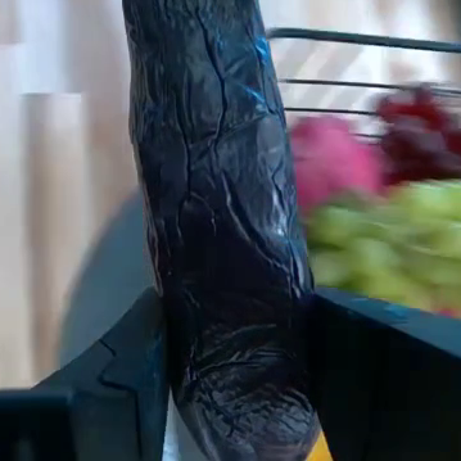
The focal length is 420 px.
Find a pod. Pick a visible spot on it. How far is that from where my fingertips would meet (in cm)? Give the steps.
Where the fingertips would meet: at (231, 301), depth ≈ 10.9 cm
Pod: at (197, 52), depth ≈ 7.5 cm
Forward = object depth - fingertip depth = 7.5 - 10.9 = -3.4 cm
Right of the fingertips ≈ -0.9 cm
Down from the fingertips ≈ -5.1 cm
Total distance = sqrt(forward^2 + right^2 + down^2) = sqrt((-3.4)^2 + (-0.9)^2 + (-5.1)^2) = 6.2 cm
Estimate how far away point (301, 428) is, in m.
0.081
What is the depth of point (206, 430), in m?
0.081
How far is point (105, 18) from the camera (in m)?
0.329
